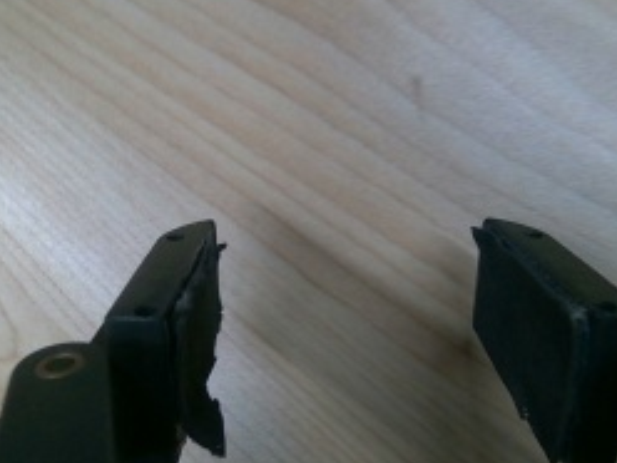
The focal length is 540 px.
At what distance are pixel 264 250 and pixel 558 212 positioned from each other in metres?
0.062

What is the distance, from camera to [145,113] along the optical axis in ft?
0.401

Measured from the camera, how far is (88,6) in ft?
0.410

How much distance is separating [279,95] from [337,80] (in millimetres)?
13

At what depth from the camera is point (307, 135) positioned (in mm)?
118

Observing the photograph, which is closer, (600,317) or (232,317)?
(600,317)

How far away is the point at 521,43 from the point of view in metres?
0.114

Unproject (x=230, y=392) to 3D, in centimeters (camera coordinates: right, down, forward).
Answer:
(-1.7, 3.5, 11.8)

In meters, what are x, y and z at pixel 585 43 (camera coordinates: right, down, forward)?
(0.058, -0.039, 0.113)

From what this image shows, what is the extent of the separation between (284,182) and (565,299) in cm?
6.6

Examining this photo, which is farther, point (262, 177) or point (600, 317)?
point (262, 177)

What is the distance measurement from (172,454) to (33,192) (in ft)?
0.263

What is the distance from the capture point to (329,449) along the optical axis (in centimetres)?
11.5

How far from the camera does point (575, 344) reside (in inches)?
2.59

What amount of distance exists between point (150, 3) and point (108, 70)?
18 mm

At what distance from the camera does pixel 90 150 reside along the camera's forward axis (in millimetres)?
123

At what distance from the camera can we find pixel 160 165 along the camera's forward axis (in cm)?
12.1

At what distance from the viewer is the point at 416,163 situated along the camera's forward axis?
0.116m

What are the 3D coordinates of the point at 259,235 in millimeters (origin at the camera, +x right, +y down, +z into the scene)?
(-11, 1, 118)

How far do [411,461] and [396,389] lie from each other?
1.5 cm

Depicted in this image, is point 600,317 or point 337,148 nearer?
point 600,317
